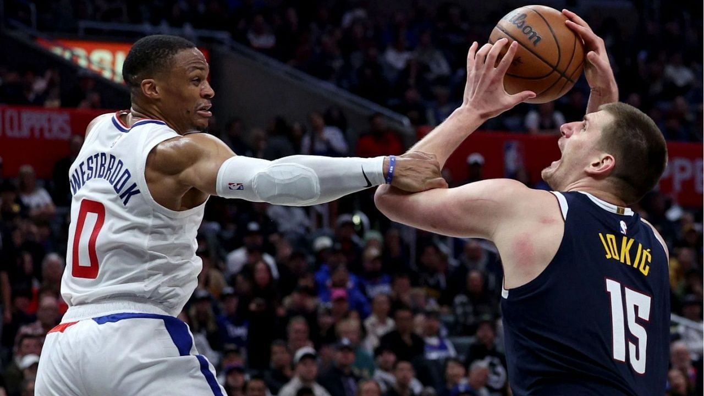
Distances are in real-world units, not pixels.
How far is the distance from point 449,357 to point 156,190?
747 cm

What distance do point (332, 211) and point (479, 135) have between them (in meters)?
2.69

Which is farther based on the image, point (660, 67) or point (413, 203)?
point (660, 67)

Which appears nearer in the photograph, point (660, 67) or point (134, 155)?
point (134, 155)

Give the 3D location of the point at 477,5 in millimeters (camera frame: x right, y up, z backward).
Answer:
(2740, 4203, -21641)

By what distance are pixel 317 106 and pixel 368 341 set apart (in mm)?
6437

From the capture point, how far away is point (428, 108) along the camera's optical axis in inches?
663

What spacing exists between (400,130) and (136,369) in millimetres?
11547

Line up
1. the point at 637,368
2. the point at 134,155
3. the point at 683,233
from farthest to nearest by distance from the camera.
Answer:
1. the point at 683,233
2. the point at 134,155
3. the point at 637,368

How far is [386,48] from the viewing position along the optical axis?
1862 centimetres

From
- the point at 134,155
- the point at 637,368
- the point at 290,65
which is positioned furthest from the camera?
the point at 290,65

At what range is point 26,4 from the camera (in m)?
16.2

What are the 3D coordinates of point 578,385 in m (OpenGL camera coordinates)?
(0.69, -0.57, -3.02)

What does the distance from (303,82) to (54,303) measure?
818 cm

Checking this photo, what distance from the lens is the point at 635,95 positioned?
699 inches

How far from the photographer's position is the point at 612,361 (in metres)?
3.04

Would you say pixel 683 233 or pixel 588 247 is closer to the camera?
pixel 588 247

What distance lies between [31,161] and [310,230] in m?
3.76

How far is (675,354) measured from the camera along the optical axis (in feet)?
36.4

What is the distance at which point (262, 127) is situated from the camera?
52.8ft

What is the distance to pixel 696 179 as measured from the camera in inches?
642

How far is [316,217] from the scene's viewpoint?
13.8m

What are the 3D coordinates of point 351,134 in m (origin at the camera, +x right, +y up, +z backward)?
(0.00, 0.97, -15.22)
